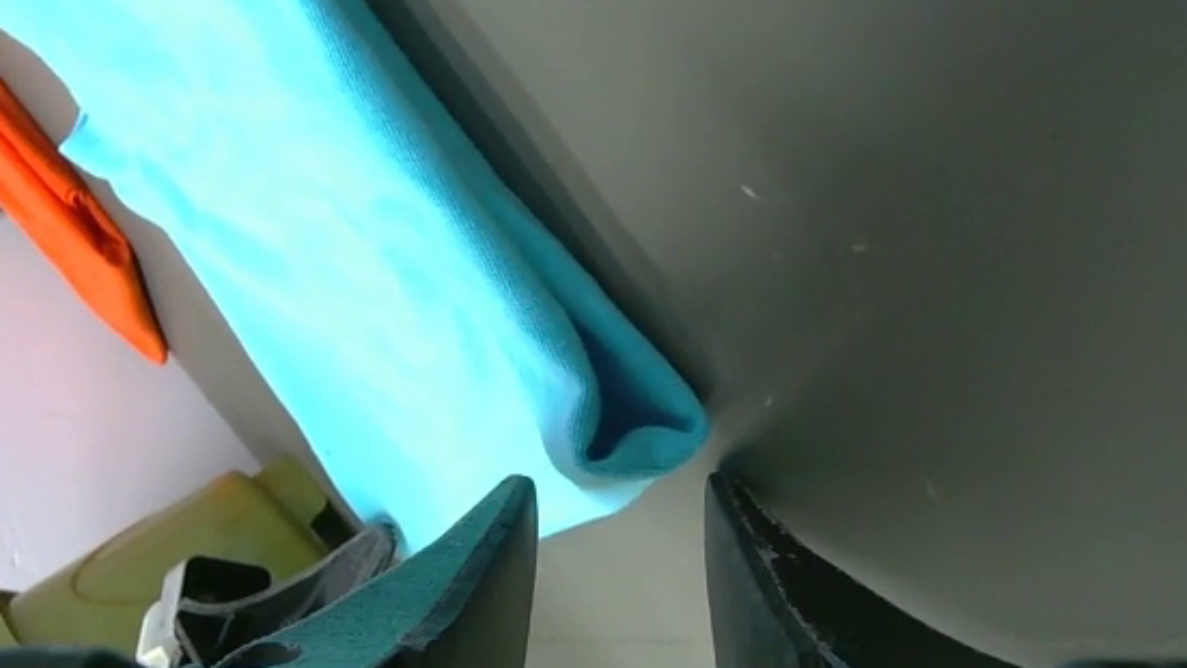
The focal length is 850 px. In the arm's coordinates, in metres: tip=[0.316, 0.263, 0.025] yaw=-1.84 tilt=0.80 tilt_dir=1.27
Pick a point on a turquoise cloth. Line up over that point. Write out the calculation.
Turquoise cloth: pixel (442, 356)
Spot straight below the gripper: (622, 489)
Gap right in the image ~ -0.054 m
Gap up in the image ~ -0.008 m (as if seen from straight overhead; perspective puts the point's pixel above the landing spot)
Image right, in the arm's axes = (cos(yaw), sin(yaw)) = (cos(-1.84), sin(-1.84)) = (-0.266, -0.964)
Image up, in the arm's axes = (-sin(yaw), cos(yaw)) = (0.964, -0.266)
Move = gap right * image right + gap up * image up = -0.054 * (-0.266, -0.964) + (-0.008) * (0.964, -0.266) = (0.007, 0.054) m
Target = tip + move = (0.316, 0.263) + (0.007, 0.054) = (0.323, 0.317) m
Length of the move = sqrt(0.007**2 + 0.054**2) = 0.054 m
Lined up before the move (within 0.02 m)? 0.054 >= 0.02, so no
